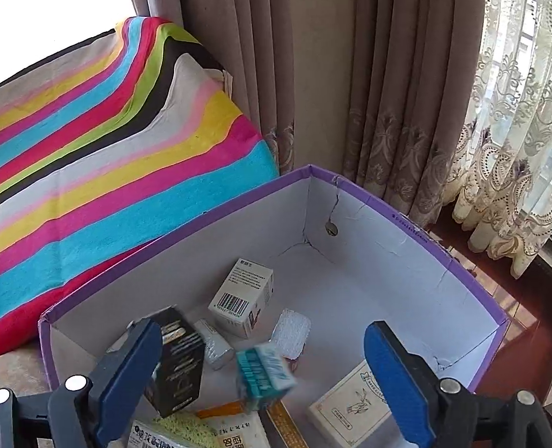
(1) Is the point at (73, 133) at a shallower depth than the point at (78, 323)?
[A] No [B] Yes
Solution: A
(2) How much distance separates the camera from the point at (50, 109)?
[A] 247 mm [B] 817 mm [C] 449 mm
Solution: C
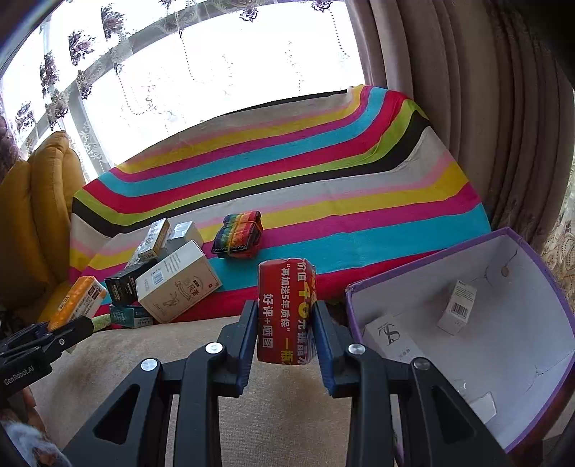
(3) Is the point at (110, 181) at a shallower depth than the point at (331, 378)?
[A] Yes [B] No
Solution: B
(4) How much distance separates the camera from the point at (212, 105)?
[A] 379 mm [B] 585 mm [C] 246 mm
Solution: B
